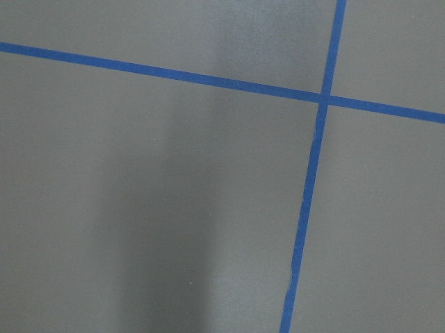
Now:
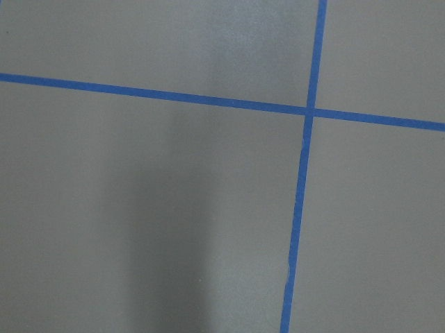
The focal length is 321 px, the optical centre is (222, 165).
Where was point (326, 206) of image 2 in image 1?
[337, 206]
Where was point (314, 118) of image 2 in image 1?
[329, 106]
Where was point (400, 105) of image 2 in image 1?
[427, 96]
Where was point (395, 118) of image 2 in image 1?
[420, 111]
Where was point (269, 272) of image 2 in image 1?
[269, 278]
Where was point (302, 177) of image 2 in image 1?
[312, 173]
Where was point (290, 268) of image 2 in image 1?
[293, 274]
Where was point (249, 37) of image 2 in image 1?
[261, 10]
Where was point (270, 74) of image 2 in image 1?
[282, 54]
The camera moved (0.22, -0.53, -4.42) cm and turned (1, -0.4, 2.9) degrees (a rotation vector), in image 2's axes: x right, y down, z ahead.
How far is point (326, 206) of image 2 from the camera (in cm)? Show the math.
Match in image 1: (337, 206)
Lens distortion: small
Without the rotation = (337, 206) rotated by (-1, 0.4, -2.9) degrees = (342, 206)
Shift in x = 342 - 326 = 16 px
Pixels from centre = 342 - 222 = 120 px
Depth = (focal length · move right - pixels from centre · move ahead) / shift = (321 · 0.22 - 120 · (-4.42)) / 16 = (70.62 - (-530.4)) / 16 = 601.02 / 16 = 37.6 cm
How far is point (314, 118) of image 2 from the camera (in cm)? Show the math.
Match in image 1: (329, 106)
Lens distortion: small
Without the rotation = (329, 106) rotated by (-1, 0.4, -2.9) degrees = (328, 106)
Shift in x = 328 - 314 = 14 px
Pixels from centre = 328 - 222 = 106 px
Depth = (focal length · move right - pixels from centre · move ahead) / shift = (321 · 0.22 - 106 · (-4.42)) / 14 = (70.62 - (-468.52)) / 14 = 539.14 / 14 = 38.5 cm
